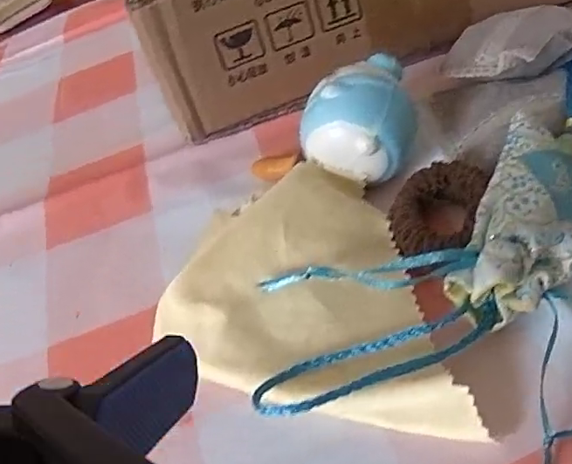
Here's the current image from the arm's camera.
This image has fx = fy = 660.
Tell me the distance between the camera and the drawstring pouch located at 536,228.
approx. 0.182 m
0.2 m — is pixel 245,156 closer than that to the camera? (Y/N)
N
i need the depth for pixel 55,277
approx. 0.269 m
